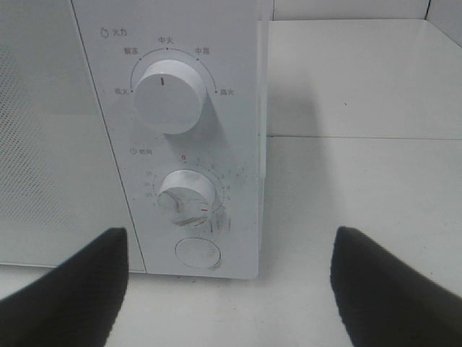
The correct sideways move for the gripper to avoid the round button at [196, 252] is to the right.
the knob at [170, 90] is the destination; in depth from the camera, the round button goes closer
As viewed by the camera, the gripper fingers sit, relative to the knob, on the right.
